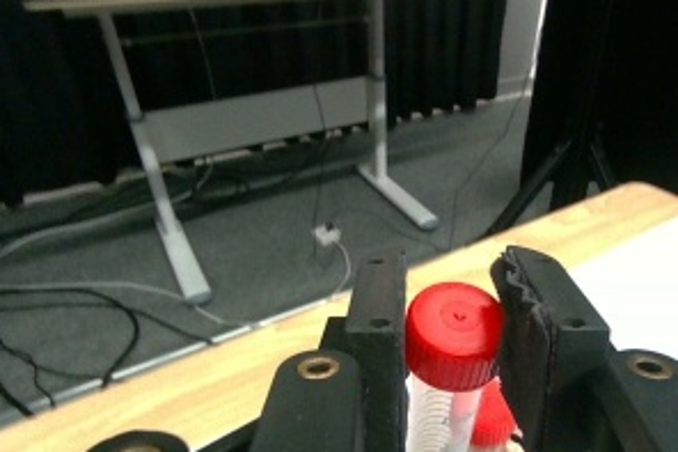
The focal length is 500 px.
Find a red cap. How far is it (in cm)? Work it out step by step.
Location: (452, 324)
Endpoints: (441, 388), (462, 283)
Apparent span = √((462 - 441)² + (388 - 283)²) = 107 px
Physical span ≈ 2.0 cm
Depth = focal length × physical span / apparent span = 500 × 2.0 / 107 = 9.3 cm
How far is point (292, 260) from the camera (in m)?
1.49
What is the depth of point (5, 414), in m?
1.04
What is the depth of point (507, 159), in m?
2.08
